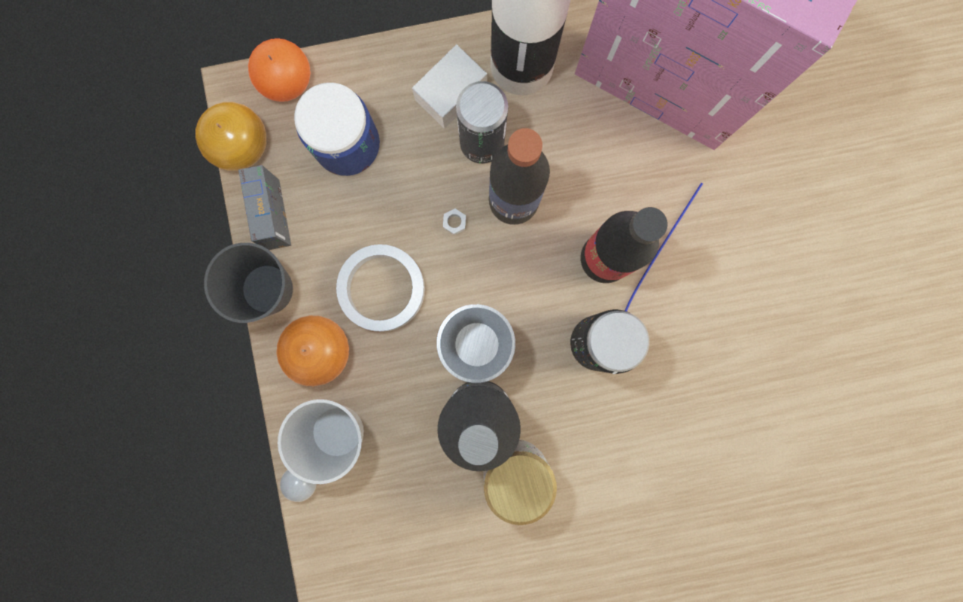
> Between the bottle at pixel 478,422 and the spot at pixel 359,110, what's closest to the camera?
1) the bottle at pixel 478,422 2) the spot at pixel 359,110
1) the bottle at pixel 478,422
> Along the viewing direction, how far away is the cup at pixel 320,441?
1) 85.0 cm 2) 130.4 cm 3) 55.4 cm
1) 85.0 cm
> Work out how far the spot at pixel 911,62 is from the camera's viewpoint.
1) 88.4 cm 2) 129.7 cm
1) 88.4 cm
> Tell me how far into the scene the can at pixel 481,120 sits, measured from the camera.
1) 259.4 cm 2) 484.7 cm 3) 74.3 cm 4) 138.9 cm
3) 74.3 cm
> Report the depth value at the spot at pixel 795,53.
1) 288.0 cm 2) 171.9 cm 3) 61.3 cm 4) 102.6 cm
3) 61.3 cm
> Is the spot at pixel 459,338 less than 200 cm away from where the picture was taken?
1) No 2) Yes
2) Yes
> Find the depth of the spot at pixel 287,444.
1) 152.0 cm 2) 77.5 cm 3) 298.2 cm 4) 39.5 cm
2) 77.5 cm
